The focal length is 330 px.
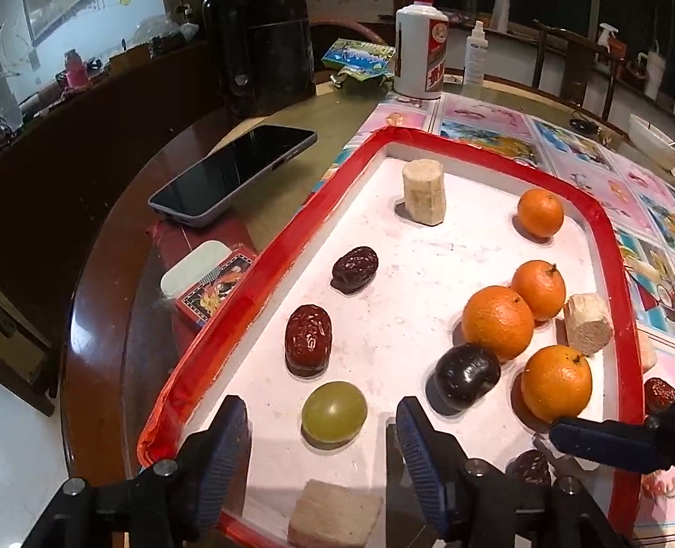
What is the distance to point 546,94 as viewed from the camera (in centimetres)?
74.2

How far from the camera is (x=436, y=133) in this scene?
0.346m

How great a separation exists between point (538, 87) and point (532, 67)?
0.320ft

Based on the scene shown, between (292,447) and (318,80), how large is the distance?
27.92 inches

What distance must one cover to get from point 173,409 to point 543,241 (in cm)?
25.3

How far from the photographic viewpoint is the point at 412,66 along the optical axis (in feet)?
1.361

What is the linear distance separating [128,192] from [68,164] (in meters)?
0.753

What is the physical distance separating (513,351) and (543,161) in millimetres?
305

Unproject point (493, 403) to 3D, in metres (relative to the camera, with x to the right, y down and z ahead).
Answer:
(0.074, 0.058, 0.135)

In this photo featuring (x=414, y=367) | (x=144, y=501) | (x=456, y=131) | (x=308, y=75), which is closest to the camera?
(x=144, y=501)

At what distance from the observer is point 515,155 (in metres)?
0.325

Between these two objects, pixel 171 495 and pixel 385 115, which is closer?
pixel 171 495

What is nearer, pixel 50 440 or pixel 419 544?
pixel 419 544

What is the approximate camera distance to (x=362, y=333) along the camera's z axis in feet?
0.530

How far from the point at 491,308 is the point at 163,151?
0.496 m

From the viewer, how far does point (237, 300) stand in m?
0.144

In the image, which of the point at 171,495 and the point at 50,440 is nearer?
the point at 171,495

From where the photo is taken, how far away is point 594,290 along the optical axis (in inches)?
7.30

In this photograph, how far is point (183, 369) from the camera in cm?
11.8

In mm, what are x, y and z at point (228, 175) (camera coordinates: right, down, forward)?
(-91, -85, 264)

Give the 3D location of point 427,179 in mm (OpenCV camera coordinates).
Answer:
(55, -59, 197)

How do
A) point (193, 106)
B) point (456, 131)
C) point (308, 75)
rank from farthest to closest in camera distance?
point (193, 106) > point (308, 75) > point (456, 131)

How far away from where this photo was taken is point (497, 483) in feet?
0.206
